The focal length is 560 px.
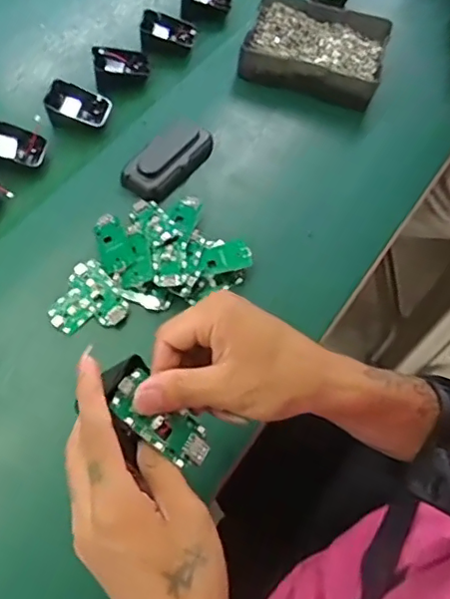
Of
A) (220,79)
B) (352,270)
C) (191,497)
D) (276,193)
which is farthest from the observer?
(352,270)

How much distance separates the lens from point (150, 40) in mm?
631

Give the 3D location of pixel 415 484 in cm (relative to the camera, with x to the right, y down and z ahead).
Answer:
(11.2, 10.9, 36.5)

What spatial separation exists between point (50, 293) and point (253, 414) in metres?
0.246

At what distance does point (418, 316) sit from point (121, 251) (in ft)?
2.577

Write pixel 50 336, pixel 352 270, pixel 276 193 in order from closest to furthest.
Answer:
pixel 50 336, pixel 276 193, pixel 352 270

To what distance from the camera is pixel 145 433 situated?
33.0 cm

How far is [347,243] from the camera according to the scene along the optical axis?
2.667 ft

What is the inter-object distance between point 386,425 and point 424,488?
0.040m

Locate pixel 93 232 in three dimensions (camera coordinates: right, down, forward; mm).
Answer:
(-131, -67, 534)

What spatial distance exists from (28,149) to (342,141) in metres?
0.372

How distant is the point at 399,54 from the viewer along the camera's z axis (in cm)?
64.4

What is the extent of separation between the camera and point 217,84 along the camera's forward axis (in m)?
0.638

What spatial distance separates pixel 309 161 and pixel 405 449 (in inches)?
16.08

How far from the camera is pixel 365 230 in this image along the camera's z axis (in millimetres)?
798

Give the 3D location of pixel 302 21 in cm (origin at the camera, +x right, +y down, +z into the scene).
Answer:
(9.4, -34.0, 65.6)

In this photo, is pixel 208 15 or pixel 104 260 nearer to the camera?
pixel 104 260

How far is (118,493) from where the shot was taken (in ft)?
0.975

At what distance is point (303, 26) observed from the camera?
2.150 ft

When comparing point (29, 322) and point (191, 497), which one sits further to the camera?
point (29, 322)

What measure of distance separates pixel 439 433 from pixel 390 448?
0.105 feet

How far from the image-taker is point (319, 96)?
63.8cm

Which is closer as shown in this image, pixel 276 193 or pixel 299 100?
pixel 299 100
